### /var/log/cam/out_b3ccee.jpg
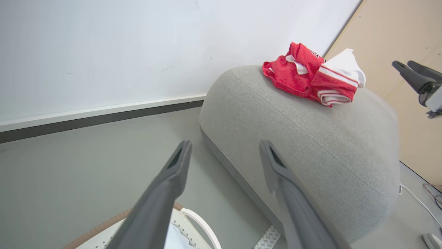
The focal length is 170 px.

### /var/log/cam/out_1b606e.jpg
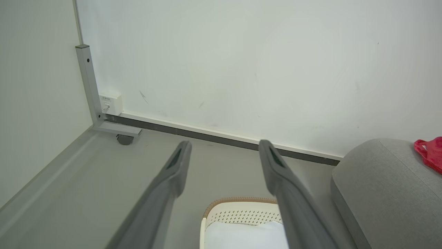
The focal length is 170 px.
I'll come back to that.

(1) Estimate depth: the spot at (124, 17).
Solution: Roughly 59.4 centimetres.
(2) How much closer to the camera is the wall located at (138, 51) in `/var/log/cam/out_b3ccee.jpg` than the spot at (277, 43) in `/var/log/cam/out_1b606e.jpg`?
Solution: 10.4 centimetres.
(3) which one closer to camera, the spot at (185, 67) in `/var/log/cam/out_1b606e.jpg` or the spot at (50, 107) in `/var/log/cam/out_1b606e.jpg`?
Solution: The spot at (50, 107) in `/var/log/cam/out_1b606e.jpg`.
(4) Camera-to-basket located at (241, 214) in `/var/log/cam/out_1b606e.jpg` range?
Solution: Roughly 49.5 centimetres.
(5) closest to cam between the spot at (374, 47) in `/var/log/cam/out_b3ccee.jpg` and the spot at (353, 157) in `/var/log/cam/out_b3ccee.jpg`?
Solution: The spot at (353, 157) in `/var/log/cam/out_b3ccee.jpg`.
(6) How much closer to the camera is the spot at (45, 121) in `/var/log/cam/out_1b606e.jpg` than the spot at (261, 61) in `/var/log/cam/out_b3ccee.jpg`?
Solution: 48.6 centimetres.
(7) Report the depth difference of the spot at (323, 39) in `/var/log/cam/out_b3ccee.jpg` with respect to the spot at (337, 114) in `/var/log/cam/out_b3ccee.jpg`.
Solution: Roughly 80.5 centimetres.
